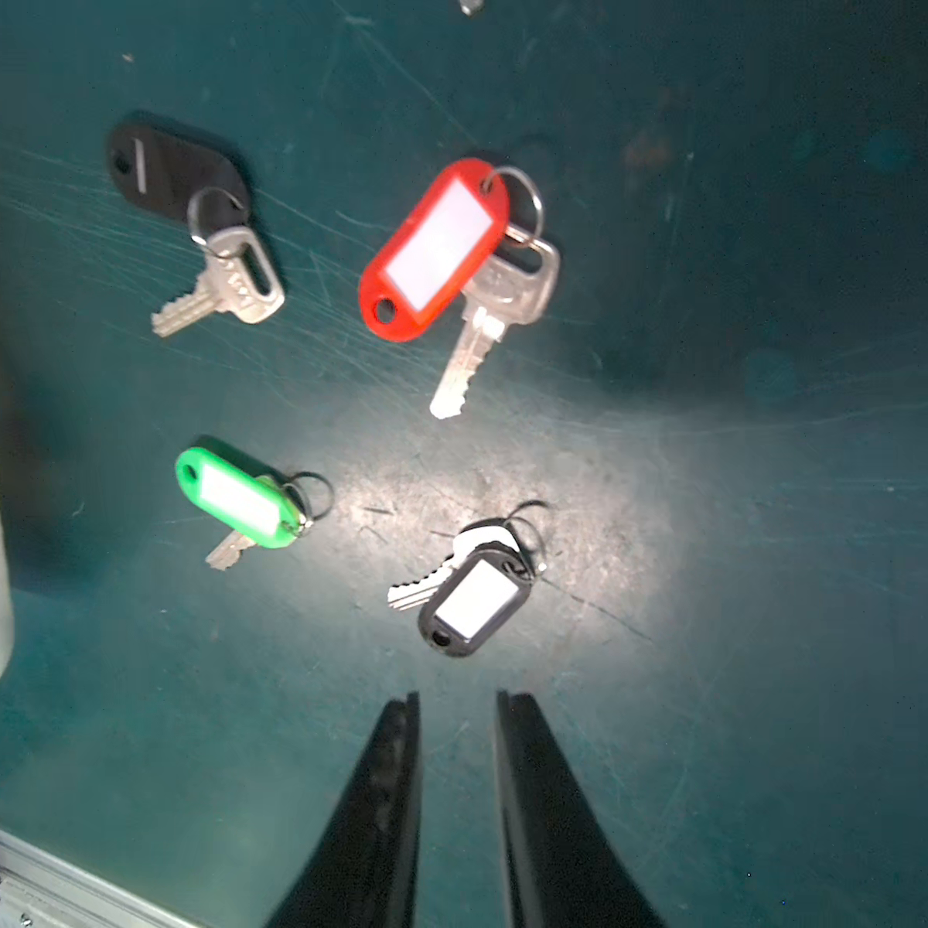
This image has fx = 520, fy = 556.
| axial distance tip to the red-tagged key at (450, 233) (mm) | 75 |
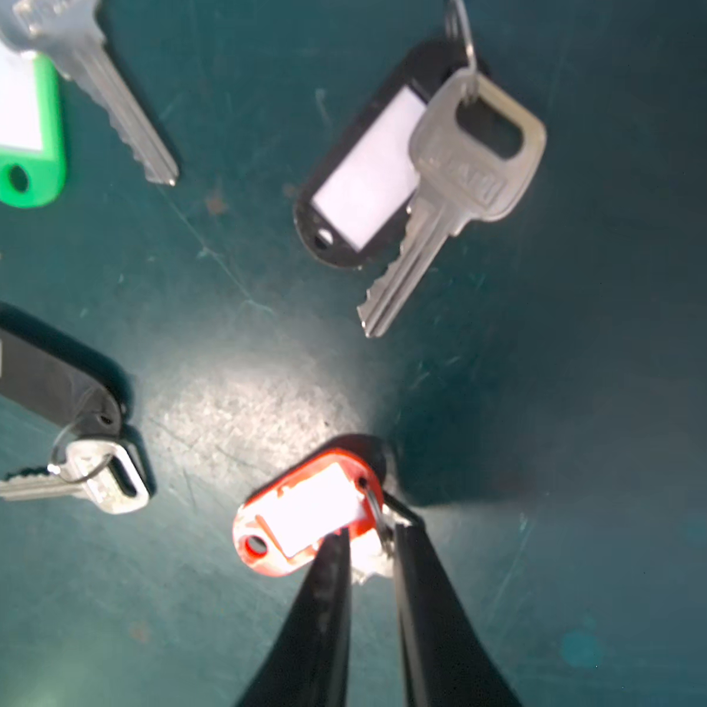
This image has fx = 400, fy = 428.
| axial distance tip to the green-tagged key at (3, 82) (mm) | 38 |
